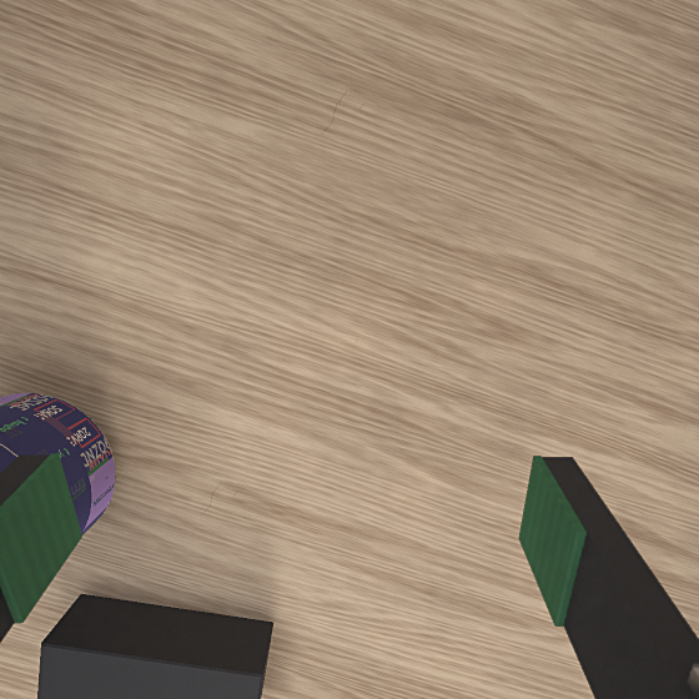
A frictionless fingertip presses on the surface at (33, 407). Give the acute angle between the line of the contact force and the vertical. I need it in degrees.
90 degrees
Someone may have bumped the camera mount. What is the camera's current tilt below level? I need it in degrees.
80 degrees
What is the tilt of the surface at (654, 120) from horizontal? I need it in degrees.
0 degrees
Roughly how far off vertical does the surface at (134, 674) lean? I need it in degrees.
90 degrees
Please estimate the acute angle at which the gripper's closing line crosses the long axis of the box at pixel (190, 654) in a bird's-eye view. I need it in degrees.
10 degrees
